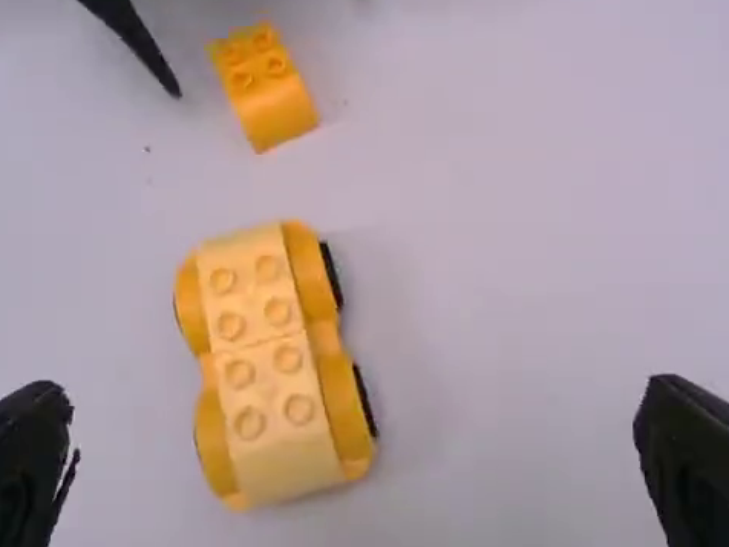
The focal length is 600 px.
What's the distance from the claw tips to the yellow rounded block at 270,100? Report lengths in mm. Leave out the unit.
185
